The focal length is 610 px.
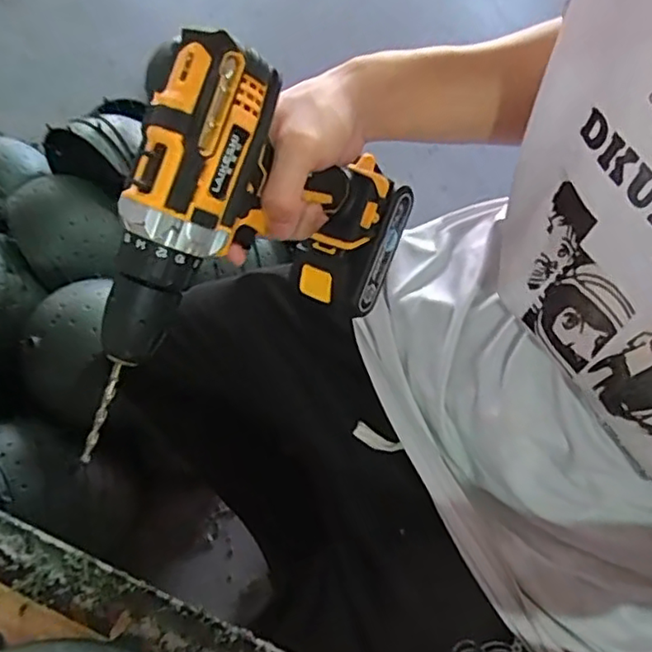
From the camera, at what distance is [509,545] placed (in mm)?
446

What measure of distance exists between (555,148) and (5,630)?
0.403 metres

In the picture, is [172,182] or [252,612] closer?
[172,182]

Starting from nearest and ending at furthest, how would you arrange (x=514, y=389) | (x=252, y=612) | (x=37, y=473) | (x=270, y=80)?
(x=270, y=80) < (x=514, y=389) < (x=37, y=473) < (x=252, y=612)

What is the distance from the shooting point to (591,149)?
0.324 metres

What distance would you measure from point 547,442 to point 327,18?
69.06 inches

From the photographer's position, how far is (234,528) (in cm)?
107.3

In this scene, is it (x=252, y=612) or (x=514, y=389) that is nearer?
(x=514, y=389)

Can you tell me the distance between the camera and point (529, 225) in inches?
14.86

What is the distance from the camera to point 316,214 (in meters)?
0.409

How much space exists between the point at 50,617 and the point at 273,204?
26.4cm

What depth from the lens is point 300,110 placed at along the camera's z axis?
367 millimetres

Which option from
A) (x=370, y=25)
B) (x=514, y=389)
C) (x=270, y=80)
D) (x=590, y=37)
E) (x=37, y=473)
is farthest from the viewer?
(x=370, y=25)

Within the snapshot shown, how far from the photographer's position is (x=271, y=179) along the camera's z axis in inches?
14.33

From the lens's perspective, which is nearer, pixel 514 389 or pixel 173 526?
pixel 514 389

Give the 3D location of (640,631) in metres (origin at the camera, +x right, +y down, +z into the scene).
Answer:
(0.224, 0.218, 0.437)

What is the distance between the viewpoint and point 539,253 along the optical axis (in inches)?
14.44

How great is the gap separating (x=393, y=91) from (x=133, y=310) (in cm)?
21.7

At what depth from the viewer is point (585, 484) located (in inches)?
15.98

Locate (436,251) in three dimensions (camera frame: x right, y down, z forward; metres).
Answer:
(0.096, -0.065, 0.532)

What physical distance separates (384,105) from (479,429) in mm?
233

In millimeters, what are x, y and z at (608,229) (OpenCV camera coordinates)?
(149, -51, 323)

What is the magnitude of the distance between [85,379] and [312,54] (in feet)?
5.044
